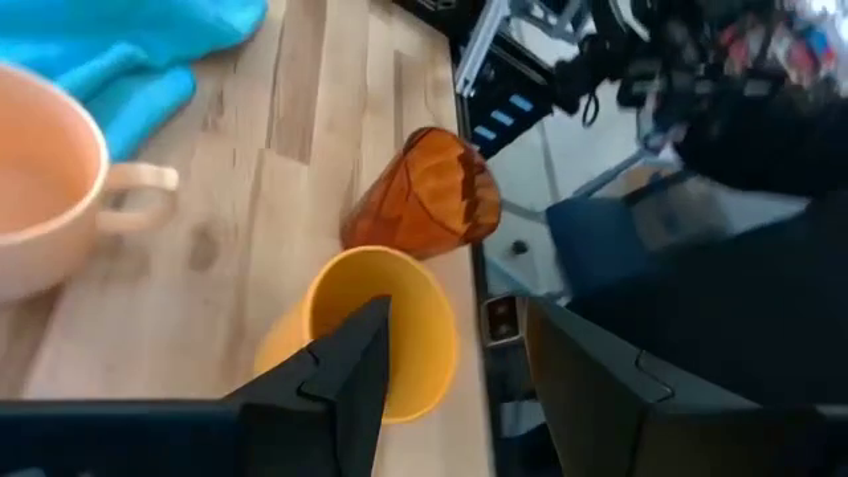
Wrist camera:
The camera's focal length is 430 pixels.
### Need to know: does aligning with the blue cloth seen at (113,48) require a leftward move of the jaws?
Yes.

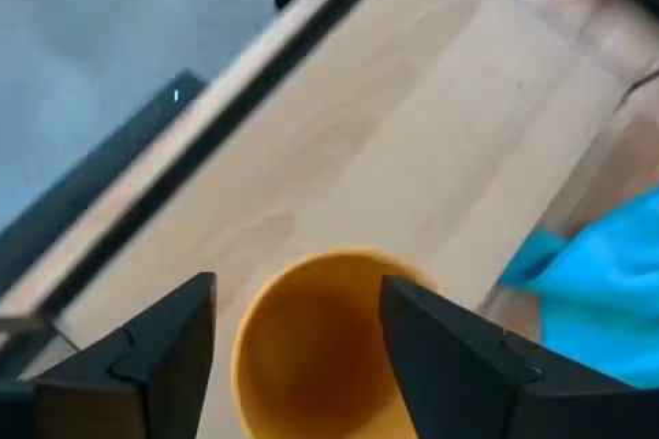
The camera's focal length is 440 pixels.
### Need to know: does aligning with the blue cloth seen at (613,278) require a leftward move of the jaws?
No.

